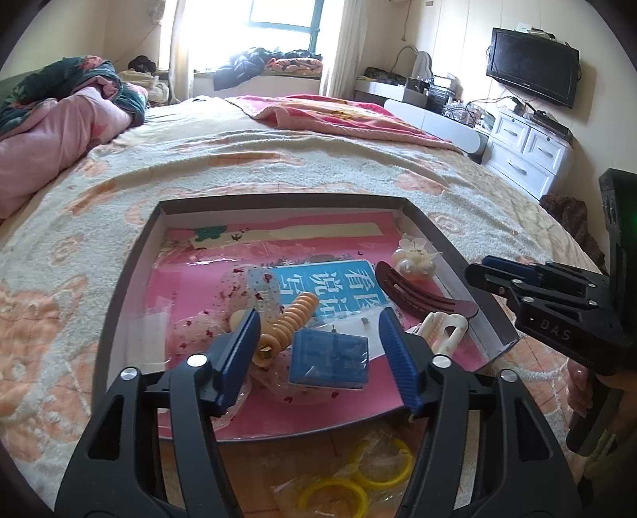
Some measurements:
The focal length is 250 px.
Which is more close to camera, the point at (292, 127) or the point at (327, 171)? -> The point at (327, 171).
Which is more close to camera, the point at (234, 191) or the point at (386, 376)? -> The point at (386, 376).
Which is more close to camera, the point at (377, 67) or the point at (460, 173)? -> The point at (460, 173).
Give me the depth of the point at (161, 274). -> 7.6 inches.
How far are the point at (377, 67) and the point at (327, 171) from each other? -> 113.7 inches.
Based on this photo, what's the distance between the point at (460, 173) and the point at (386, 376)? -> 25.5 inches.
